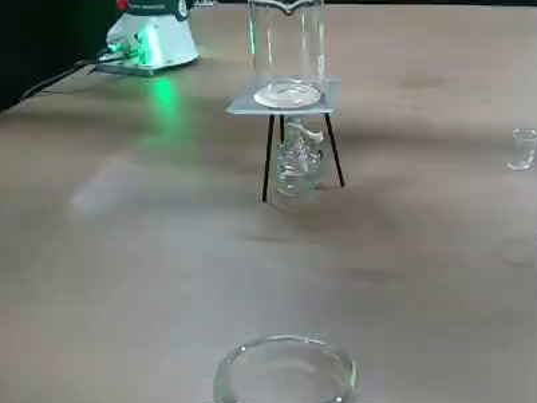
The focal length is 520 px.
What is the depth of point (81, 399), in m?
0.44
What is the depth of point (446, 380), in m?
0.45
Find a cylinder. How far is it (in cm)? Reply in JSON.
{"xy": [285, 12], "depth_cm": 55.9}
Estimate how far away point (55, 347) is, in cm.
49.0
